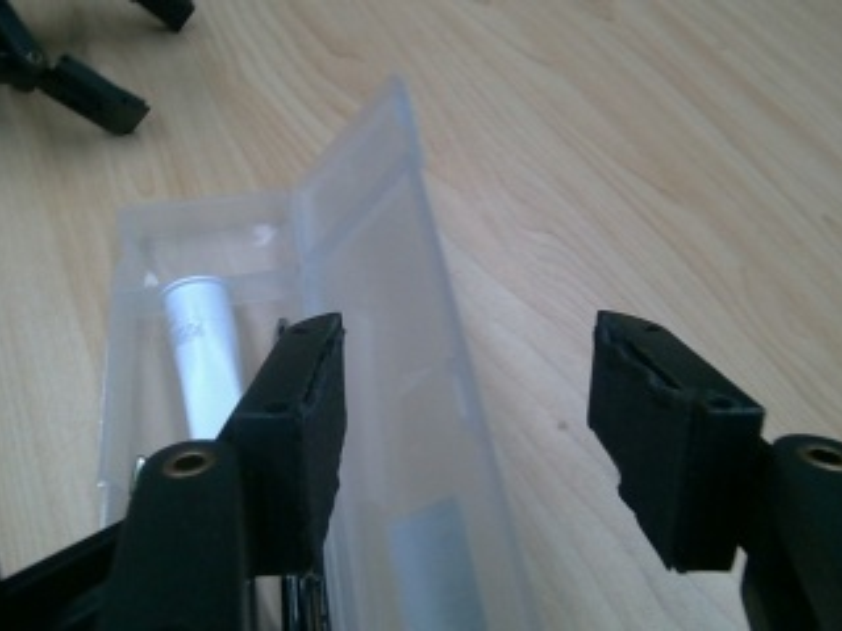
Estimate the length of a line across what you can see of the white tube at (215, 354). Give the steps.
Actual size ≈ 2.0 cm
Edge pixels: (178, 362), (237, 350)
Size in pixels = √((237 - 178)² + (362 - 350)²) = 60 px
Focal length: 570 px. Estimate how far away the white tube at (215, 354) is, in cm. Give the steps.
Distance from the camera = focal length × actual size / size in pixels = 570 × 2.0 / 60 = 19.0 cm
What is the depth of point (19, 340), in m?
0.22
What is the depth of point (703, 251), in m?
0.27
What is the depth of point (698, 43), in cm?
34.6
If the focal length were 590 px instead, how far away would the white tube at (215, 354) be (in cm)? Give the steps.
Distance from the camera = focal length × actual size / size in pixels = 590 × 2.0 / 60 = 19.7 cm
